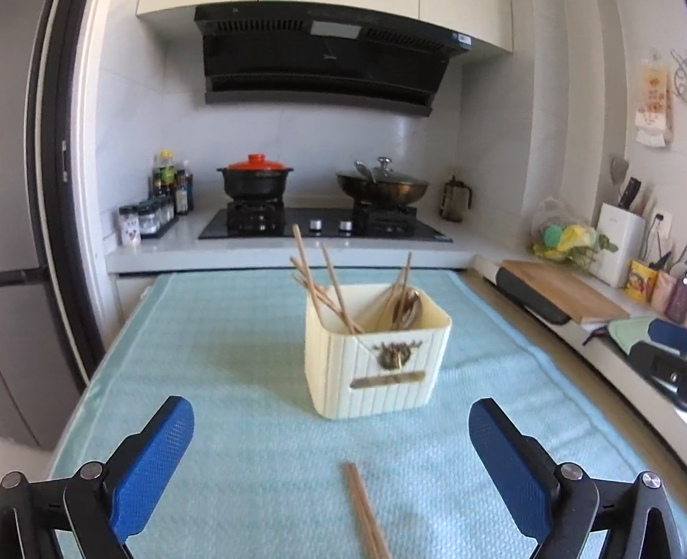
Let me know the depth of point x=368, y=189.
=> 99.4 centimetres from the camera.
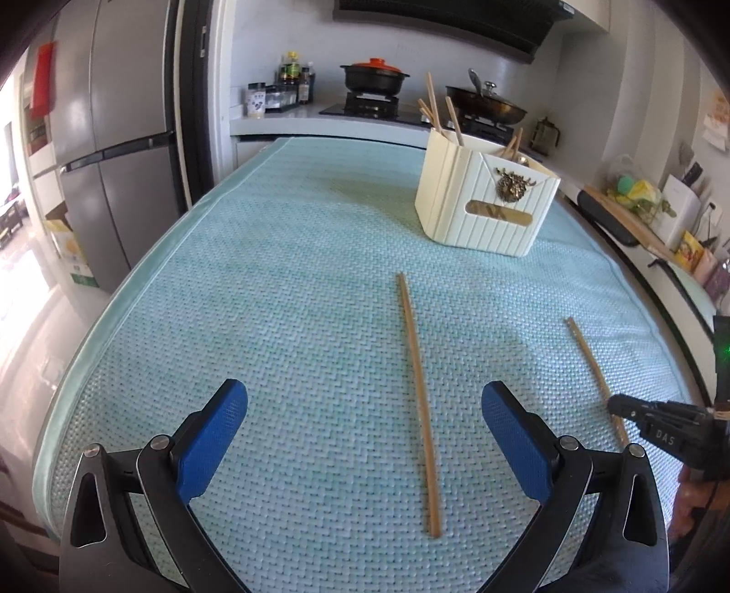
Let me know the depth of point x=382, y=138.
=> 66.3 centimetres from the camera.
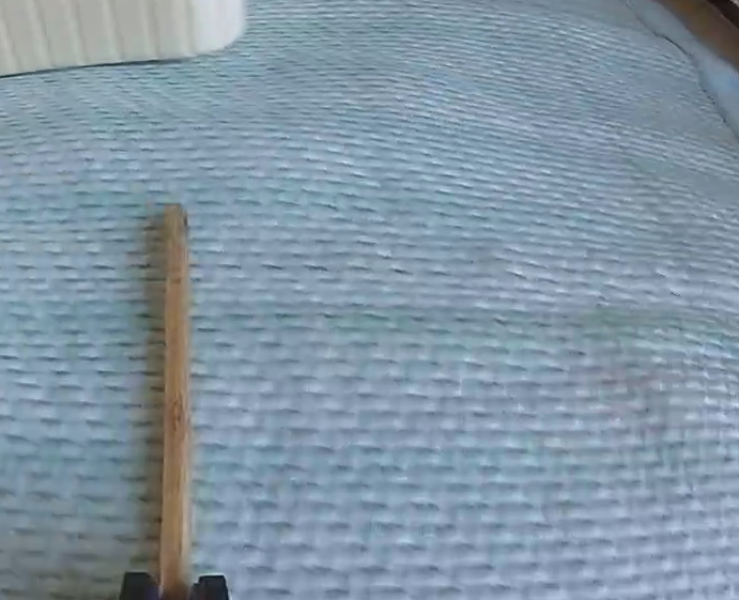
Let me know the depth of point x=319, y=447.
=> 13.5 centimetres from the camera.
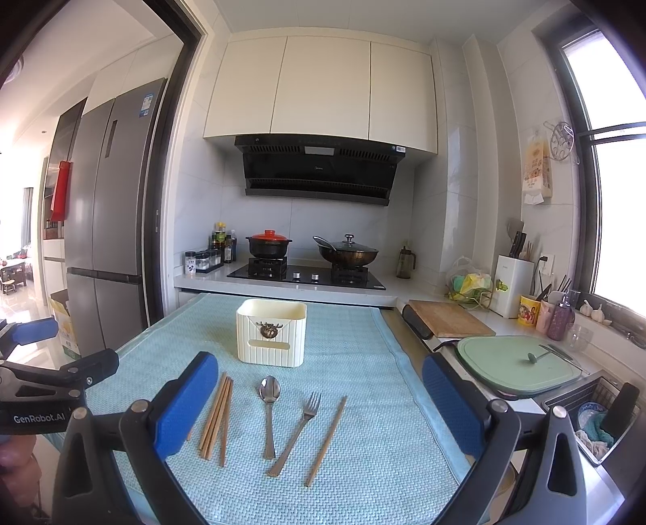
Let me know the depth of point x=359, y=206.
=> 150.7 centimetres from the camera.
